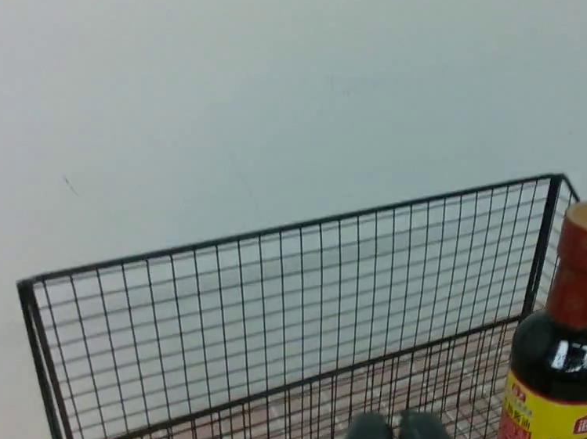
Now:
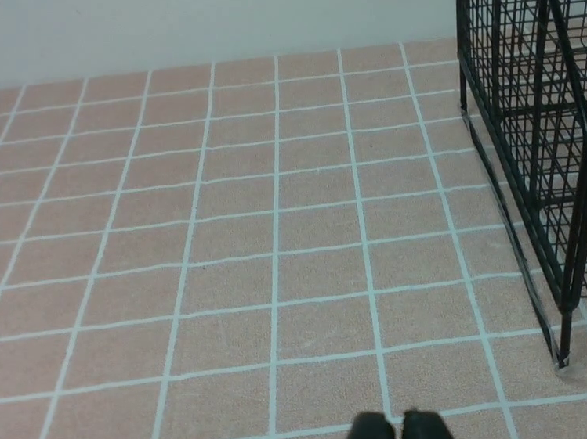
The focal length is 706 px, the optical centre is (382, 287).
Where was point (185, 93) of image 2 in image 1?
out of view
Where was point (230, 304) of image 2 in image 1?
out of view
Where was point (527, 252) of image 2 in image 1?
out of view
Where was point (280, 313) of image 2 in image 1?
out of view
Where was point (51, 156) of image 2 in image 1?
out of view
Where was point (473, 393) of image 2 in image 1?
out of view
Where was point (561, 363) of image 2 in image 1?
out of view
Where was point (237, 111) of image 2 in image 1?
out of view
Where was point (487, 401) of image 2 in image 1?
out of view
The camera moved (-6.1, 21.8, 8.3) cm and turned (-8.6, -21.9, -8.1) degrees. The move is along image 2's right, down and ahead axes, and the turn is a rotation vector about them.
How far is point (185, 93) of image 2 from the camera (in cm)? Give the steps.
Match in image 1: out of view, so can't triangulate
Estimated depth ≈ 52.6 cm
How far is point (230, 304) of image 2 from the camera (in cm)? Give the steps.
Match in image 1: out of view, so can't triangulate
Estimated depth ≈ 35.2 cm
